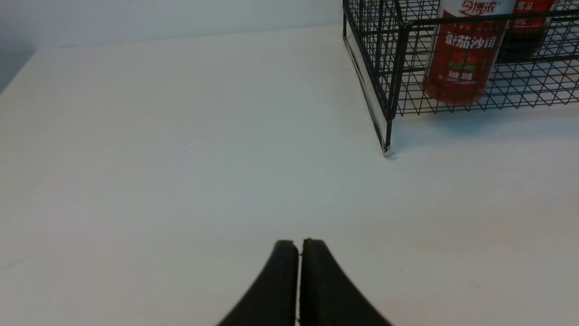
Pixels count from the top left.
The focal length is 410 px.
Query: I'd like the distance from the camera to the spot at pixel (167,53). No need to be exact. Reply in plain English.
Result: In camera coordinates, the spot at pixel (167,53) has a depth of 53 cm.
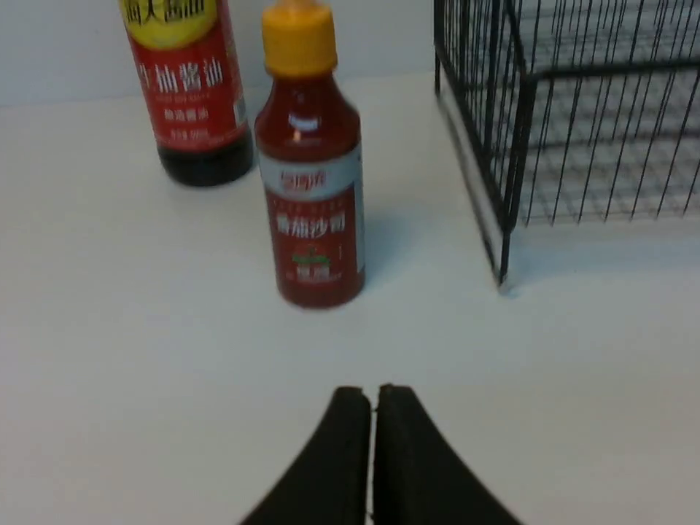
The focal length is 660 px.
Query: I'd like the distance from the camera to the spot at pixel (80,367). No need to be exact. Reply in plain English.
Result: In camera coordinates, the spot at pixel (80,367) has a depth of 34 cm.
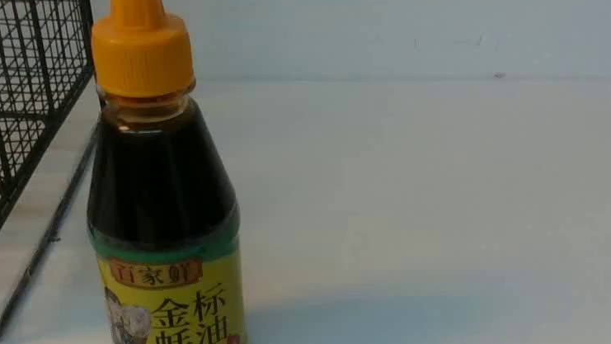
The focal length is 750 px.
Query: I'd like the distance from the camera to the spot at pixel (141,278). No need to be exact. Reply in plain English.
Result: In camera coordinates, the spot at pixel (141,278) has a depth of 28 cm.
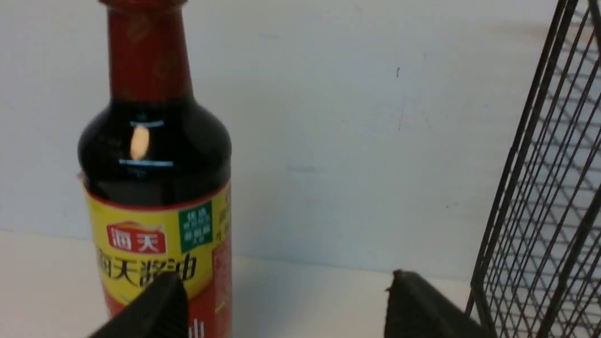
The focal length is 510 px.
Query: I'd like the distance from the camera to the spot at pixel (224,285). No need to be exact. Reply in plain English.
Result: In camera coordinates, the spot at pixel (224,285) has a depth of 24 cm.
